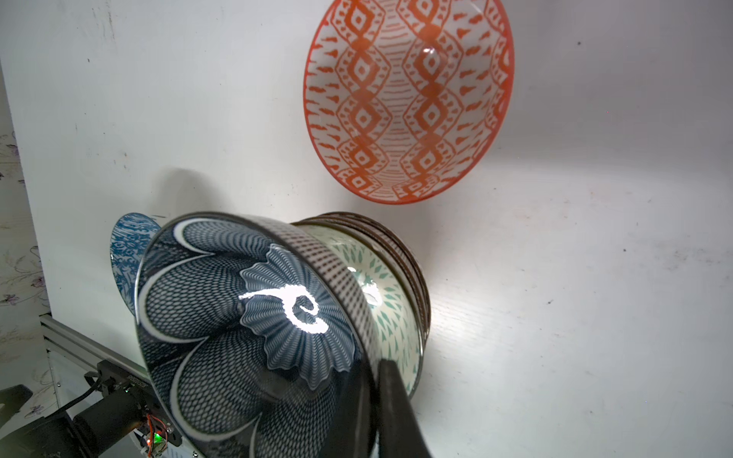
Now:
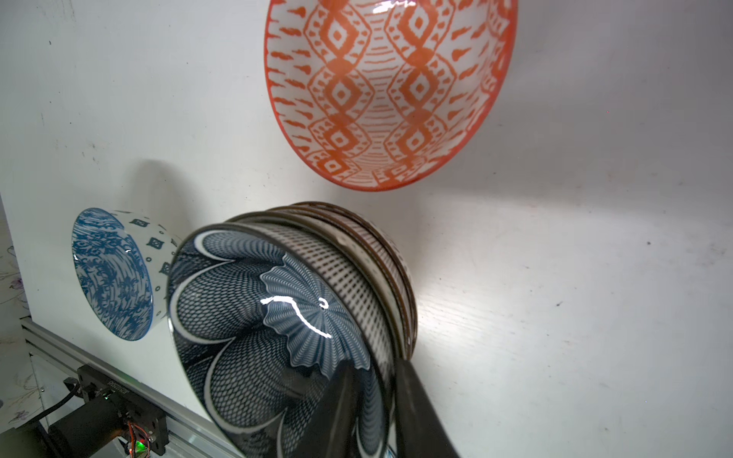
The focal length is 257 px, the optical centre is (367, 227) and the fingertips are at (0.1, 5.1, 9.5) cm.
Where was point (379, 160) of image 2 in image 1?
[397, 177]
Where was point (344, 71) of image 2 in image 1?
[366, 99]
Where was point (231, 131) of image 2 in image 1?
[260, 146]
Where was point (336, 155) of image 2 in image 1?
[360, 172]
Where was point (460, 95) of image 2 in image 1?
[466, 125]
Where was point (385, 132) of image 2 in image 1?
[400, 152]
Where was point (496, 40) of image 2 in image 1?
[497, 87]
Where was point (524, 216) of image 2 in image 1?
[520, 226]
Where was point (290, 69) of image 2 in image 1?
[323, 99]
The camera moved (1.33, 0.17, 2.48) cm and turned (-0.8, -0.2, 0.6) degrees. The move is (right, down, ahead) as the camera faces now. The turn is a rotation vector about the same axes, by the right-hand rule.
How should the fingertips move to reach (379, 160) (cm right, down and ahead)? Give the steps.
Match in image 1: (397, 177)
Lens distortion: small
Without the rotation = (397, 177) rotated by (0.8, 0.2, -0.6) degrees = (397, 173)
Disparity in x = 397 − 379 = 18 px
Pixels from centre = 397 − 367 = 30 px
Depth = (focal length × move right − pixels from centre × move ahead) ÷ disparity = (257 × 1.33 − 30 × 2.48) ÷ 18 = (341.81 − 74.4) ÷ 18 = 267.41 ÷ 18 = 14.9 cm
Right of the camera ≈ 0.7 cm
Down from the camera ≈ -3.6 cm
From the fingertips = (right, down, depth) − fingertips = (0.7, -3.6, 14.9) − (0.1, 5.1, 9.5) = (0.6, -8.7, 5.4) cm
Between the fingers? no
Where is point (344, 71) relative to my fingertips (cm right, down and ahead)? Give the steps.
Match in image 1: (366, 99)
Lens distortion: small
Without the rotation = (366, 99) rotated by (0.8, 0.2, -0.6) degrees = (366, 95)
Disparity in y = 95 − 71 = 24 px
Pixels from centre = 95 − 227 = -132 px
Depth = (focal length × move down − pixels from centre × move ahead) ÷ disparity = (257 × 0.17 − (-132) × 2.48) ÷ 24 = (43.69 − (-327.36)) ÷ 24 = 371.05 ÷ 24 = 15.5 cm
Right of the camera ≈ -1.4 cm
Down from the camera ≈ -8.8 cm
From the fingertips = (right, down, depth) − fingertips = (-1.4, -8.8, 15.5) − (0.1, 5.1, 9.5) = (-1.5, -13.9, 6.0) cm
Between the fingers? no
